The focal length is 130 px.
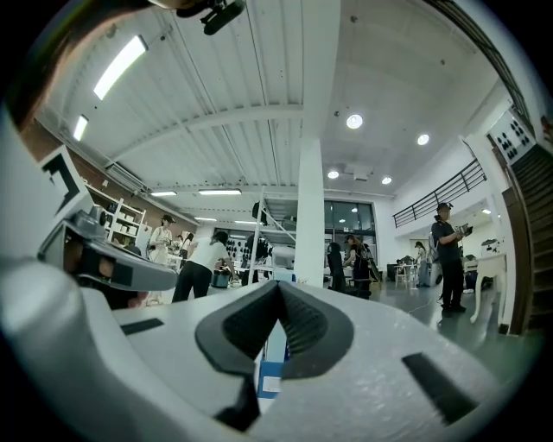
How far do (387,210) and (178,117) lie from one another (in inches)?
345.40

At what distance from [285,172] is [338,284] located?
2329mm

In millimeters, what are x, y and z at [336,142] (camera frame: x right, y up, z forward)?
(2366, 3024, 4536)

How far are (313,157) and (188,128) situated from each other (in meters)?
1.912

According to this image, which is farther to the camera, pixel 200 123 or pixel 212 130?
pixel 212 130

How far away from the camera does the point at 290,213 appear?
2.087 meters

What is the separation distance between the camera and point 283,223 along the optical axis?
1.636 metres

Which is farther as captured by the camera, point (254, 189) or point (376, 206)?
point (376, 206)

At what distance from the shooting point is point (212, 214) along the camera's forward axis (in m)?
5.271

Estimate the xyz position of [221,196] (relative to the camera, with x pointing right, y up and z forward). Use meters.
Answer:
(-1.853, 0.699, 4.106)

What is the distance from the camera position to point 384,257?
505.4 centimetres

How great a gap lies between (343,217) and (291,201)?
5.996m

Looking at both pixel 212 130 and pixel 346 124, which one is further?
pixel 346 124

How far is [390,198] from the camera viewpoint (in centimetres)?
597.2

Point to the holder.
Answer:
(271, 363)

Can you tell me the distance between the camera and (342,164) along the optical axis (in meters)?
5.591

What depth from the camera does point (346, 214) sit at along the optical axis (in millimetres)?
6631

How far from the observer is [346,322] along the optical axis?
0.198ft
